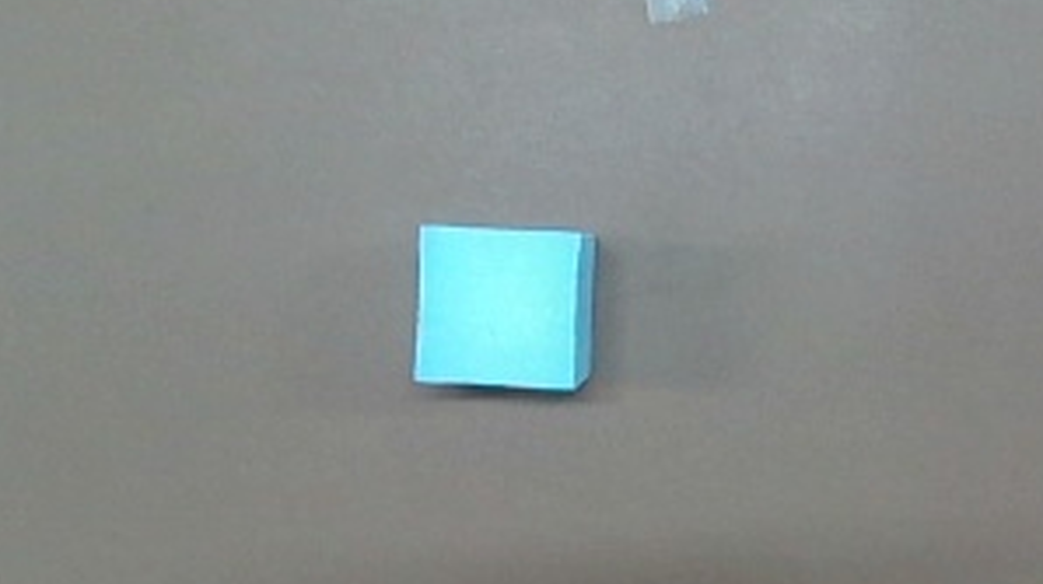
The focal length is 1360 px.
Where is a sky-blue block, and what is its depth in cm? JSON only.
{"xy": [502, 288], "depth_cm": 52.5}
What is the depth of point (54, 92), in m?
0.56
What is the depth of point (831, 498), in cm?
58.1
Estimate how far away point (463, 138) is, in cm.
56.0
